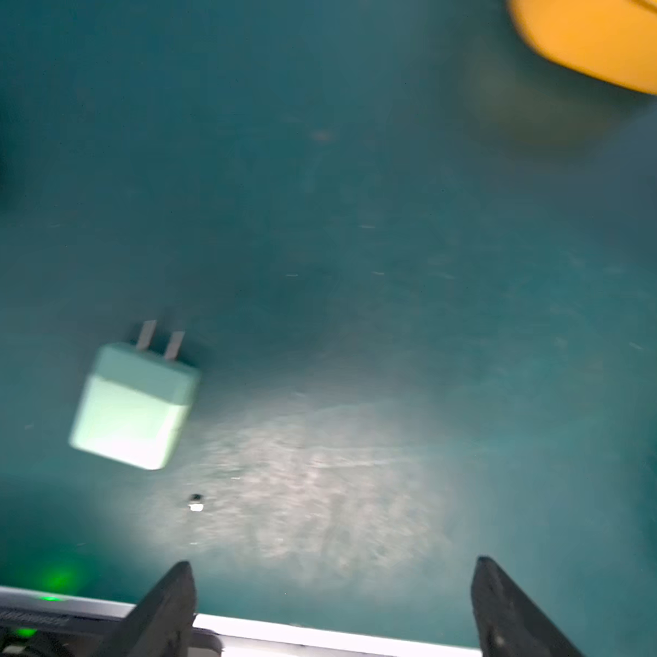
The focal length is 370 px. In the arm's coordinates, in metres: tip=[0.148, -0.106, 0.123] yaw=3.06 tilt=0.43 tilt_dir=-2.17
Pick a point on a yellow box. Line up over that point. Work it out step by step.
Yellow box: pixel (655, 46)
Spot straight below the gripper: (289, 419)
Gap right in the image: about 0.171 m
Gap up in the image: about 0.175 m
Image right, in the arm's axes = (cos(yaw), sin(yaw)) = (cos(3.06), sin(3.06)) = (-0.997, 0.082)
Image up, in the arm's axes = (-sin(yaw), cos(yaw)) = (-0.082, -0.997)
Move = gap right * image right + gap up * image up = 0.171 * (-0.997, 0.082) + 0.175 * (-0.082, -0.997) = (-0.185, -0.160) m
Target = tip + move = (0.148, -0.106) + (-0.185, -0.160) = (-0.037, -0.266) m
Distance to move = sqrt((-0.185)^2 + (-0.160)^2) = 0.245 m
Lined up before moving (within 0.02 m)? 0.245 >= 0.02, so no
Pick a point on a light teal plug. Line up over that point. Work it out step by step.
Light teal plug: pixel (137, 398)
Spot straight below the gripper: (289, 419)
Gap right in the image: about -0.071 m
Gap up in the image: about 0.021 m
Image right, in the arm's axes = (cos(yaw), sin(yaw)) = (cos(3.06), sin(3.06)) = (-0.997, 0.082)
Image up, in the arm's axes = (-sin(yaw), cos(yaw)) = (-0.082, -0.997)
Move = gap right * image right + gap up * image up = -0.071 * (-0.997, 0.082) + 0.021 * (-0.082, -0.997) = (0.069, -0.027) m
Target = tip + move = (0.148, -0.106) + (0.069, -0.027) = (0.217, -0.133) m
Distance to move = sqrt(0.069^2 + (-0.027)^2) = 0.074 m
Lined up before moving (within 0.02 m)? 0.074 >= 0.02, so no
